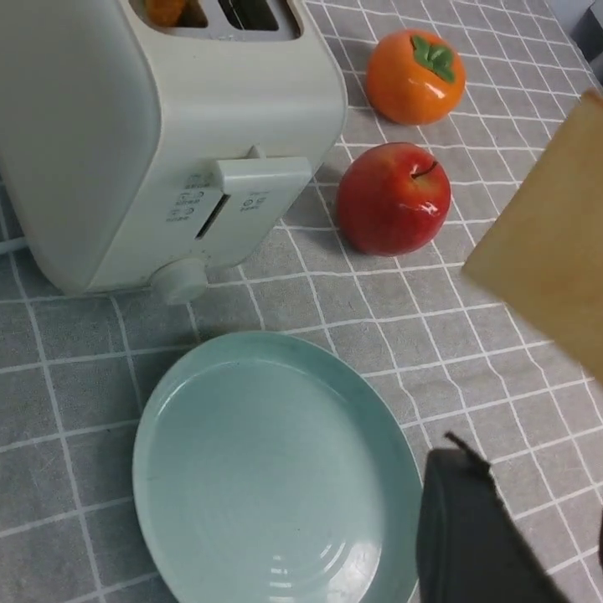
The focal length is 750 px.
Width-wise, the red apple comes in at 3.2 inches.
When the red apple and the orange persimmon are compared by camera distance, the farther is the orange persimmon.
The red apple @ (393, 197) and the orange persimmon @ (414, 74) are 6.1 inches apart.
